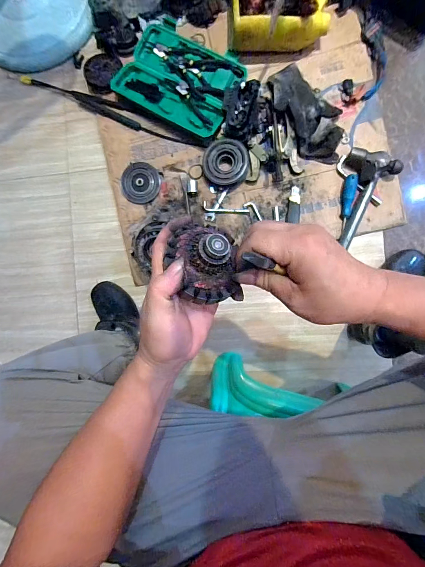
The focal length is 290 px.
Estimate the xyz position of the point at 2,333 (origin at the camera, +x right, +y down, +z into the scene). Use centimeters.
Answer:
(-61.1, 14.5, 85.3)

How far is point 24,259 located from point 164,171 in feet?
1.519

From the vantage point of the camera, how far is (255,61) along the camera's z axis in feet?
2.425

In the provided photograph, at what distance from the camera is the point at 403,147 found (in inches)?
27.94

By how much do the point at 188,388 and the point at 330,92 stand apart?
82.2 cm

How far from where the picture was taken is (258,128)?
0.728m

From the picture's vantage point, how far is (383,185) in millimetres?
713

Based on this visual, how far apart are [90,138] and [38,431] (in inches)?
29.44

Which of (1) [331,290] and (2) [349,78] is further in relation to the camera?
(2) [349,78]

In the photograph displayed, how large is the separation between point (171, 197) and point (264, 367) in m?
0.504

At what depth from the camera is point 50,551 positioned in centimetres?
24.4

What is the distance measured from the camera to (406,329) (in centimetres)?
23.0

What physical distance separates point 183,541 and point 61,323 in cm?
63.6

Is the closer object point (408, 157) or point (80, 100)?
point (408, 157)

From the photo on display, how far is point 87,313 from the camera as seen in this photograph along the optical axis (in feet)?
2.677

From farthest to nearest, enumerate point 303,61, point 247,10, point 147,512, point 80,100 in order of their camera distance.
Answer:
point 80,100
point 303,61
point 247,10
point 147,512

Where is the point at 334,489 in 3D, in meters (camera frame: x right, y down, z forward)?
(0.139, 0.235, 0.334)

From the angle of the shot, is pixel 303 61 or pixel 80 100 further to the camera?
pixel 80 100

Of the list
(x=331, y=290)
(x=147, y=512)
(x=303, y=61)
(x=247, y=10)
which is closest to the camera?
(x=331, y=290)

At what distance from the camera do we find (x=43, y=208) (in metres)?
0.818

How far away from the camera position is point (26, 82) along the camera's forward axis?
83.2cm

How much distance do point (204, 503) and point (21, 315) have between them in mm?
741

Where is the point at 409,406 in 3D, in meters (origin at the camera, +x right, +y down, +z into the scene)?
(0.221, 0.138, 0.331)
